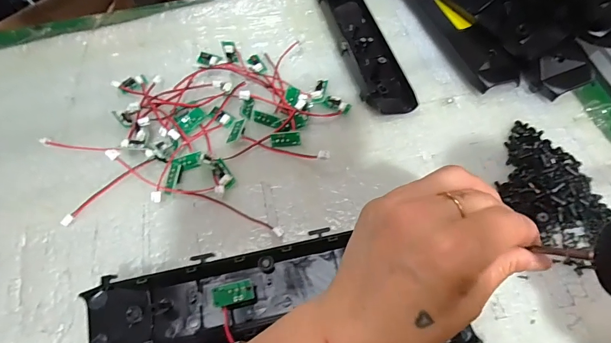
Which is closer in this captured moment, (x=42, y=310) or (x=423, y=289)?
(x=423, y=289)

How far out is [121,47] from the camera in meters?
0.44

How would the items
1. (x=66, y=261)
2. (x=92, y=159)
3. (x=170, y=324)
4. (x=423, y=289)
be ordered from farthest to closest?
(x=92, y=159), (x=66, y=261), (x=170, y=324), (x=423, y=289)

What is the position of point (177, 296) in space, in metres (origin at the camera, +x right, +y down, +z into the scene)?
(-0.101, 0.099, 0.294)

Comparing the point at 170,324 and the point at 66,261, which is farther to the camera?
the point at 66,261

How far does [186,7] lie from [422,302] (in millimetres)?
452

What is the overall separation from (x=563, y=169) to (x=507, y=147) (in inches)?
1.87

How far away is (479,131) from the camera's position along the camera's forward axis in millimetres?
363

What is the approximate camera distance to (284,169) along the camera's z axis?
0.35m

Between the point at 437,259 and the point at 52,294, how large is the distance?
0.31m

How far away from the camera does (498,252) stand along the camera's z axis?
0.16 meters

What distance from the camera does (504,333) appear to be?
10.90 inches

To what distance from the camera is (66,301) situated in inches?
11.91

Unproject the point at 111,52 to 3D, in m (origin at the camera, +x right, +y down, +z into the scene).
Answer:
(-0.225, -0.138, 0.432)

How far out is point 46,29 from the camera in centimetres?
46.0

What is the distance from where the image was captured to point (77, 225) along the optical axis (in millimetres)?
330

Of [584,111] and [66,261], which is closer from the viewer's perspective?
[66,261]

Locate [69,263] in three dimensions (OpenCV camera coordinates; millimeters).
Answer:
(-201, 78, 317)

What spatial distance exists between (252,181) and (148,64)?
0.20m

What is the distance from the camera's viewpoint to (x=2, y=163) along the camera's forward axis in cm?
35.3

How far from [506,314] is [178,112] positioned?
1.118ft

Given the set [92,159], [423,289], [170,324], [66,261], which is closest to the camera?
[423,289]

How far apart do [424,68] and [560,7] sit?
131 mm
